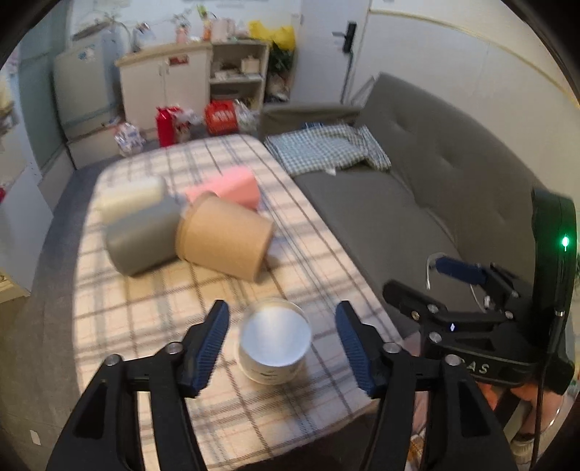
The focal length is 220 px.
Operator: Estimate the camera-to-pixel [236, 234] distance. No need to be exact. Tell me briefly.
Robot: 22 centimetres or so.
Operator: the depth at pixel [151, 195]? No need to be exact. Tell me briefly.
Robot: I'd estimate 26 centimetres.
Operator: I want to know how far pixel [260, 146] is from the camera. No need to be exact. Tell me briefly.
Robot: Roughly 48 centimetres.
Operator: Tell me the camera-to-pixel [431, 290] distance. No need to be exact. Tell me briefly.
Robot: About 53 centimetres from the camera.
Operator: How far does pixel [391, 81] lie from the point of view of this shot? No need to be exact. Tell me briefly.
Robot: Roughly 75 centimetres from the viewpoint.
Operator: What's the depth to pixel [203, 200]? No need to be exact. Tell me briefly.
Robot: Close to 22 centimetres.
